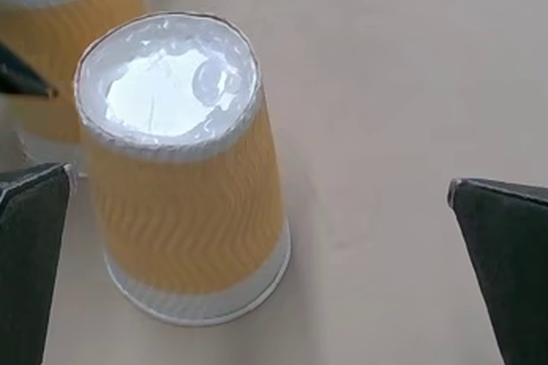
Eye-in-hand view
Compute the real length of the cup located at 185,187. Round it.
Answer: Best guess, 11 cm.
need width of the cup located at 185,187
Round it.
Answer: 6 cm wide.
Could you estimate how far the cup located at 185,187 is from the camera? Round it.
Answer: That's 18 cm.
